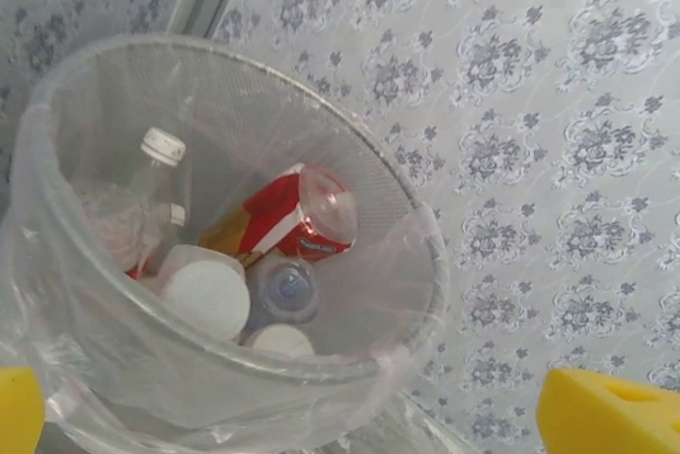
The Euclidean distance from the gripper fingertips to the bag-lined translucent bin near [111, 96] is 28.5 cm.
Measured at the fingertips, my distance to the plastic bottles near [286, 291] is 26.7 cm.
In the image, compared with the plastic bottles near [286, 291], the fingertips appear lower.
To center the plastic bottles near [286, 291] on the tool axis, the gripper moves 0.1 cm left and 13.6 cm down.
